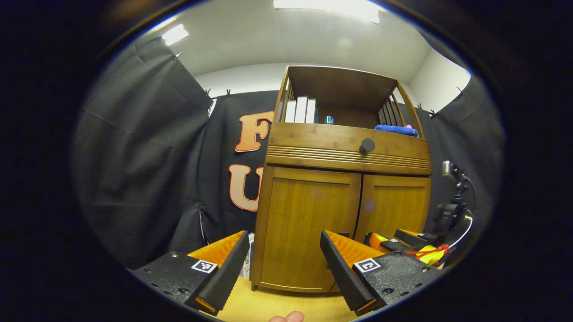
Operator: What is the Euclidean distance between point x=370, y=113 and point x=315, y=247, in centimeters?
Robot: Approximately 90.5 cm.
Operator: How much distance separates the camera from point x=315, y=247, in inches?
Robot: Maybe 13.4 in.
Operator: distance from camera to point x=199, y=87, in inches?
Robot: Close to 32.8 in.
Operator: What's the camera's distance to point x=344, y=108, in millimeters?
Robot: Maybe 808 mm.
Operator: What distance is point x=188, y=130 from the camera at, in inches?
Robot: I'd estimate 31.3 in.
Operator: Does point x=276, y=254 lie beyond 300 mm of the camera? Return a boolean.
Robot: True
